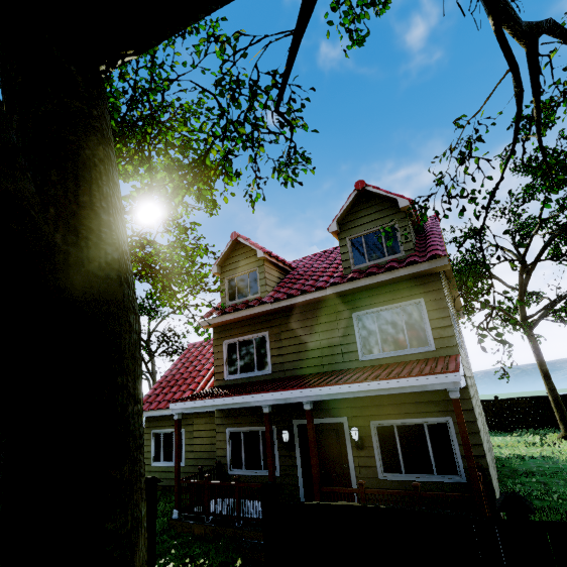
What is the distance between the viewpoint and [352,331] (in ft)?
30.9

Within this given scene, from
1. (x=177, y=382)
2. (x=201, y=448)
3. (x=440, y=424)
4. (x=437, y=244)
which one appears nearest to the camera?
(x=440, y=424)

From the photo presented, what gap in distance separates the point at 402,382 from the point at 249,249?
7.57 metres

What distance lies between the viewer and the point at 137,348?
1.59 meters

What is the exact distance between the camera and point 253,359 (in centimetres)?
1103

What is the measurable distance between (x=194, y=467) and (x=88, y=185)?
1338 cm

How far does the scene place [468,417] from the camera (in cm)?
746

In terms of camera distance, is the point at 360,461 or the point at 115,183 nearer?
the point at 115,183

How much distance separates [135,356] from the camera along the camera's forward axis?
5.07 ft

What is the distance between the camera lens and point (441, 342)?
8.15 m

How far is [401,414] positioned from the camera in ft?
27.0

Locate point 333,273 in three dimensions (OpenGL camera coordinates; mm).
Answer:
(1654, 304, -10689)

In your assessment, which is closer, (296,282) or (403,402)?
(403,402)

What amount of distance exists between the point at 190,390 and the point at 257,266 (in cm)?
607

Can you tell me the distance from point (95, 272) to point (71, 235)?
0.19 m

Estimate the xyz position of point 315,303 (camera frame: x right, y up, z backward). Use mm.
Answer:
(1017, -640, -10288)

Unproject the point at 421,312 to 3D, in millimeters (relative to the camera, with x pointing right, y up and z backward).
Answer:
(3695, -781, -8633)

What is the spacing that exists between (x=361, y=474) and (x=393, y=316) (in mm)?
4290

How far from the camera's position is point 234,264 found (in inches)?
491

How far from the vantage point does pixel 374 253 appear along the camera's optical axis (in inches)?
382

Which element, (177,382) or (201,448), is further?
(177,382)

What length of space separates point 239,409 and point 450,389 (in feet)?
22.8

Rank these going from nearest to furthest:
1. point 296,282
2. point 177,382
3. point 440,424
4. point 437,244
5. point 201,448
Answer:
point 440,424
point 437,244
point 296,282
point 201,448
point 177,382
